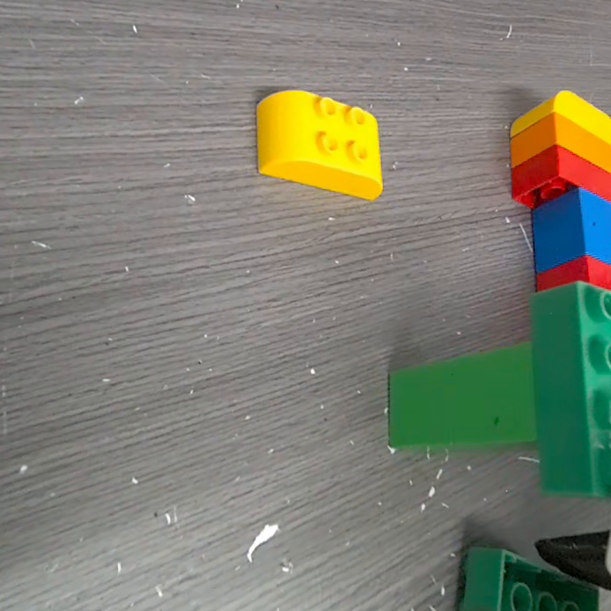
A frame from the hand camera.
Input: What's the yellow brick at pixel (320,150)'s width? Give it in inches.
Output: 1.4
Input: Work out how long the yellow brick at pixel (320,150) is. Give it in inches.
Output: 2.2
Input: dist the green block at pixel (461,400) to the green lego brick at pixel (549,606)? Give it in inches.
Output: 4.0
